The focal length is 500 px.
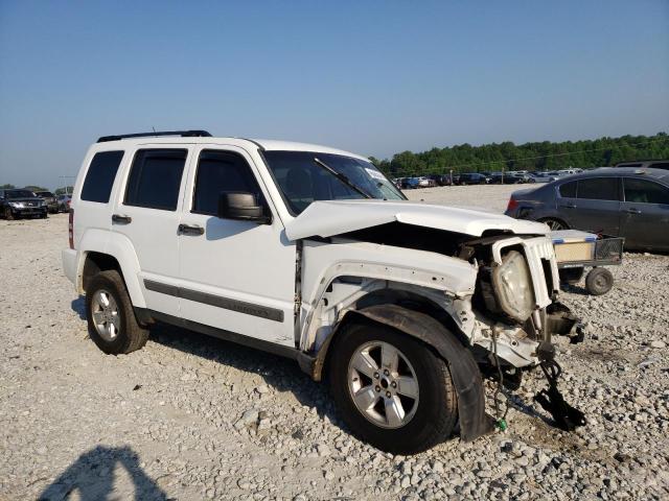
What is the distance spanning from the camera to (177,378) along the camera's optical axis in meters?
4.38

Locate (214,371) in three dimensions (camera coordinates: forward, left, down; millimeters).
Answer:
(4500, 1077, 1087)

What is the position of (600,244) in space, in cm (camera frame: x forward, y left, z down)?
(657, -349, -8)

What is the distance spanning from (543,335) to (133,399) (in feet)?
10.3

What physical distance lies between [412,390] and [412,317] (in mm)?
435

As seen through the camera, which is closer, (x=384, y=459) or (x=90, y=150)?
(x=384, y=459)

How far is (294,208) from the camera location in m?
3.65

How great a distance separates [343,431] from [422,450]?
2.09ft

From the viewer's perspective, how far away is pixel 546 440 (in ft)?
10.7

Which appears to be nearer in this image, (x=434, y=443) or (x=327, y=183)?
(x=434, y=443)

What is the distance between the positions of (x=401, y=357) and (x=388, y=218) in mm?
846

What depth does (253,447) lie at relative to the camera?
329 centimetres

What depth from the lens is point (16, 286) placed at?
8.39 m

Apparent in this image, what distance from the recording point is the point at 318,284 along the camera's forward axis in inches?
132

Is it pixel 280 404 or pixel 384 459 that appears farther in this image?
pixel 280 404

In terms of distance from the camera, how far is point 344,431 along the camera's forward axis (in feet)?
11.2

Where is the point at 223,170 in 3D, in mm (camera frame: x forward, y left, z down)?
(4031, 898, -645)

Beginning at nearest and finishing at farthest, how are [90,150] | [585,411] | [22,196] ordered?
[585,411] < [90,150] < [22,196]

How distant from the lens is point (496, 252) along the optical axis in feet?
9.80

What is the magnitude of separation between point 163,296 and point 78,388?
3.33 ft

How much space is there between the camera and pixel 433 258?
298cm

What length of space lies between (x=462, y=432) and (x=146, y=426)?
2.19m

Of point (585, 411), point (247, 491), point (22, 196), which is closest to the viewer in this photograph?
point (247, 491)
